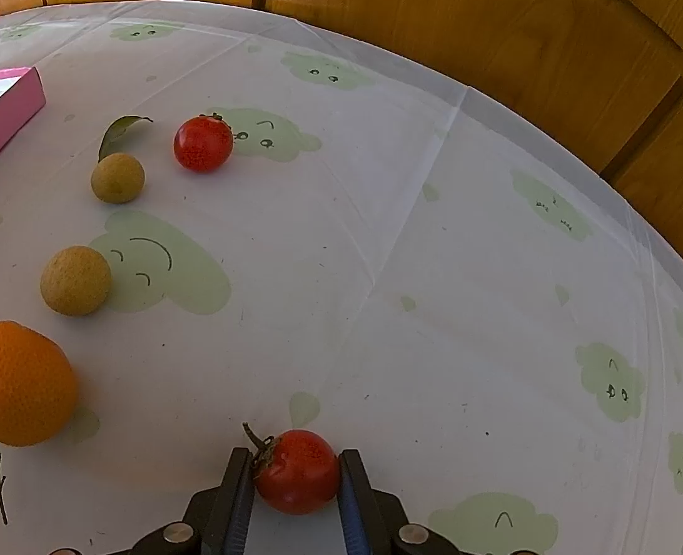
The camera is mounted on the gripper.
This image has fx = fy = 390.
**Tell me if the spot at pixel [224, 550] is nearer to the camera than 120 mm. Yes or no?**
yes

**Which sits closer to the camera, the spot at pixel [191, 402] or the spot at pixel [426, 57], in this frame?**
Comparing the spot at pixel [191, 402] and the spot at pixel [426, 57], the smaller distance from the camera belongs to the spot at pixel [191, 402].

**Which of the spot at pixel [305, 276] and the spot at pixel [268, 473] is at the greater distance from the camera?**
Ranking the spot at pixel [305, 276] and the spot at pixel [268, 473] by depth, the farther comes out as the spot at pixel [305, 276].

**From the camera, how far is the spot at pixel [536, 216]? A rough figure will do.**
The camera is separated from the spot at pixel [536, 216] by 223 mm.

